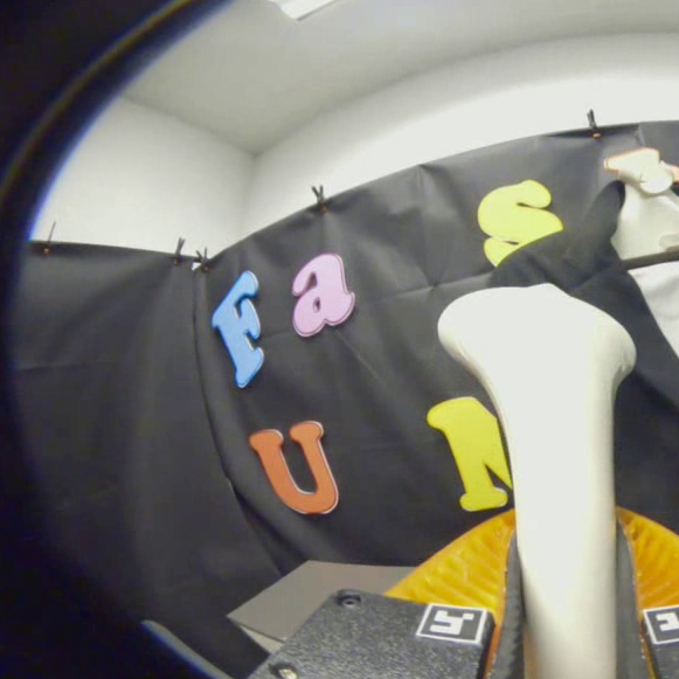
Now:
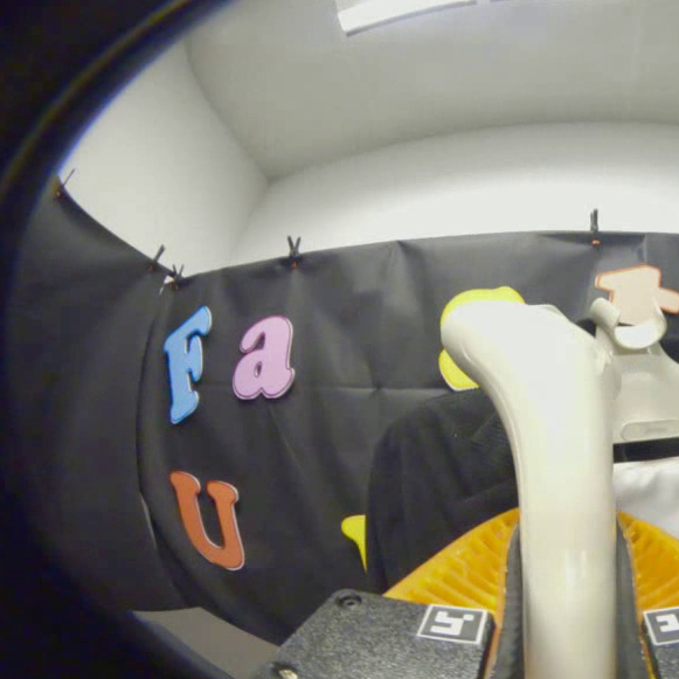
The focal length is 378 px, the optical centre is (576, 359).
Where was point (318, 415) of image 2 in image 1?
[385, 324]
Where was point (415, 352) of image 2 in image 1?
[460, 247]
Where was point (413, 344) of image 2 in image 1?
[456, 241]
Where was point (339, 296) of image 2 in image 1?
[378, 220]
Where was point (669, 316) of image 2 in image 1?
[674, 176]
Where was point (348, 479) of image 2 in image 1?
[427, 372]
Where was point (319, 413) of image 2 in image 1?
[386, 322]
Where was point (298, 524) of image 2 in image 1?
[387, 433]
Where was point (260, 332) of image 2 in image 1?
[309, 273]
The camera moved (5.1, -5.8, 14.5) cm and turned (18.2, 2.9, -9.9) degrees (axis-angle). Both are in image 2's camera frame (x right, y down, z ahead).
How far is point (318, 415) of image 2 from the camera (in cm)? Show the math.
In image 1: (385, 324)
Lens distortion: too large to triangulate
Depth by eye ≈ 64.2 cm
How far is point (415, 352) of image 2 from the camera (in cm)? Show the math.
In image 1: (460, 247)
Lens distortion: too large to triangulate
Depth by eye ≈ 72.5 cm
